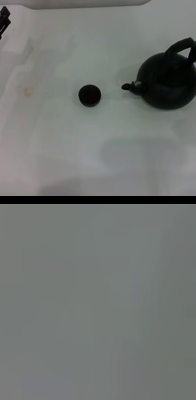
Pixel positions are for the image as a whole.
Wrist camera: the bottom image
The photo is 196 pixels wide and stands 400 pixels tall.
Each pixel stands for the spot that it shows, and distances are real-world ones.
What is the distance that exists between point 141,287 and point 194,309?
4.4 cm

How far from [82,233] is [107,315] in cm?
6.0

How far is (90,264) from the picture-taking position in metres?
0.358

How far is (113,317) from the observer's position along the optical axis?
368 millimetres

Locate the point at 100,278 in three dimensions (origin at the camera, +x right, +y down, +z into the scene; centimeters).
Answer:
(0.2, -1.7, 36.2)

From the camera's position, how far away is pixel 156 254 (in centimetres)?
37.1

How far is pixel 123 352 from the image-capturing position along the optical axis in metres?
0.373

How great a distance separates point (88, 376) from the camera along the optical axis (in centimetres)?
36.8

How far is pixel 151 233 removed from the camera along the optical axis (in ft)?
1.206

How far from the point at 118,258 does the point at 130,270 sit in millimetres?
13

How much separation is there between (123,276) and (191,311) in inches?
2.30

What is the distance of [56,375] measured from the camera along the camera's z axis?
361mm

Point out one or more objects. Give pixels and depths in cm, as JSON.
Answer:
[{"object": "bare table", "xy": [76, 323], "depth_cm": 36.1}]

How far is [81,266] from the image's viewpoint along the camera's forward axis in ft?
1.170

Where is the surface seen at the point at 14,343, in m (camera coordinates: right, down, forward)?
(-0.057, 0.028, 0.349)
